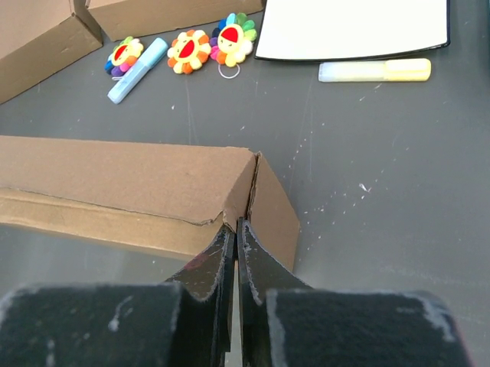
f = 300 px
Prompt: To list the yellow marker at (409, 69) after the orange-and-yellow flower toy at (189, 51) when naming things across the image from one edge to the other, which edge, right or left, do you begin at?
Response: left

Prompt: If the blue marker at (154, 53) were slid straight up to the top edge of the photo, would it still be in the right half?
Response: no

Prompt: Which direction should a lid resting on the orange-and-yellow flower toy be shifted in the image to cover the yellow marker at (409, 69) instead, left or right?
Response: right

